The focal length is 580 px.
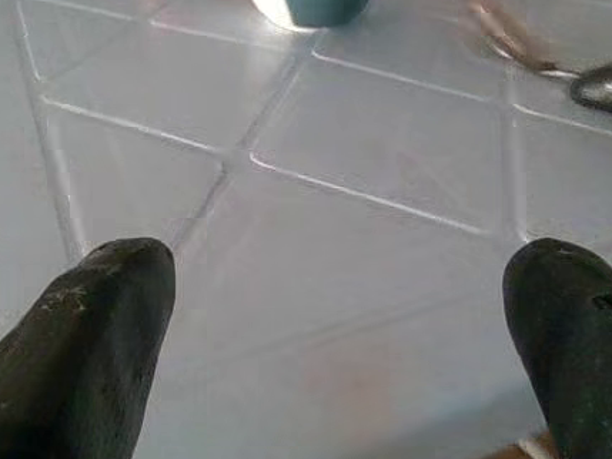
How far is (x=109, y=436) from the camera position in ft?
0.238

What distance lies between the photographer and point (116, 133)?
0.790 ft

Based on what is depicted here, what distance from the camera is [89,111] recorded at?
0.255 metres

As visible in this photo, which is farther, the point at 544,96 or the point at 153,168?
the point at 544,96

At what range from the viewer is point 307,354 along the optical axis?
0.155m

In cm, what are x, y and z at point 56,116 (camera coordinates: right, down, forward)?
(-10.9, -4.9, 25.2)

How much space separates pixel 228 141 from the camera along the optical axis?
23.9cm

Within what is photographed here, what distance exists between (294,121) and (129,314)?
18.4 cm

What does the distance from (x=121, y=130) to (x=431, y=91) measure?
147 millimetres

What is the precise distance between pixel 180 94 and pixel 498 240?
6.24 inches

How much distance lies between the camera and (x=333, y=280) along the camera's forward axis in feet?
0.583

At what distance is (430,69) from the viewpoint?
30.6 cm

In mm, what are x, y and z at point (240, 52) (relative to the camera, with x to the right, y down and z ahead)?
(-35, -96, 313)

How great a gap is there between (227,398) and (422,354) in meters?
0.054

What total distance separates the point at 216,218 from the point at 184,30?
180mm

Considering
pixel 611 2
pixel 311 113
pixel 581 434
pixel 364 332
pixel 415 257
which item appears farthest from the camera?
pixel 611 2

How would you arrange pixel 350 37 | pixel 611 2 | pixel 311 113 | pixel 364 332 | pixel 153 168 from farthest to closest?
pixel 611 2 → pixel 350 37 → pixel 311 113 → pixel 153 168 → pixel 364 332

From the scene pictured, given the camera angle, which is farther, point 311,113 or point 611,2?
point 611,2

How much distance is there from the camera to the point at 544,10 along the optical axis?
394 mm

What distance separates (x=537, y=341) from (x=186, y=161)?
16.5 centimetres

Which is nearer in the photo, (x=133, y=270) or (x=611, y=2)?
(x=133, y=270)

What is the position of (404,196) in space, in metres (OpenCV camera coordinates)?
(0.036, -0.012, 0.215)

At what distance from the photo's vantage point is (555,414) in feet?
0.271
